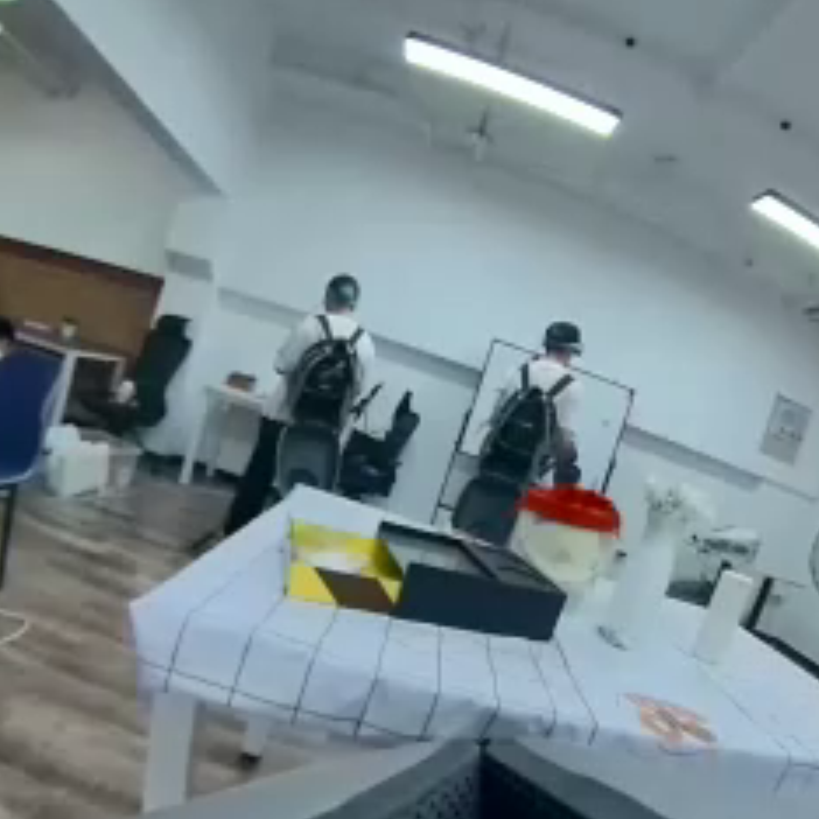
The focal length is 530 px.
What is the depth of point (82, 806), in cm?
89.8
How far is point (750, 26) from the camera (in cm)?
204.7
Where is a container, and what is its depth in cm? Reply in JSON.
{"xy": [568, 530], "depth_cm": 91.4}
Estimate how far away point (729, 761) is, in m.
0.585
